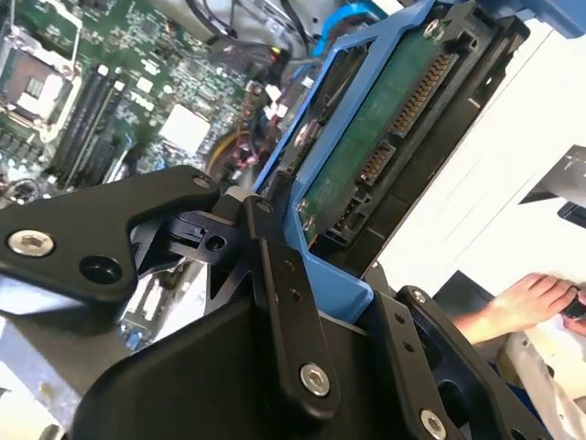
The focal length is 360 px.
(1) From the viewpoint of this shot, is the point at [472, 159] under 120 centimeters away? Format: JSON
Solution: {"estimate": true}
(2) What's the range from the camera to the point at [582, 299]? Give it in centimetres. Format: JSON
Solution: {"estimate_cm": 77.0}
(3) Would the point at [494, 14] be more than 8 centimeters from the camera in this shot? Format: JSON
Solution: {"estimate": true}
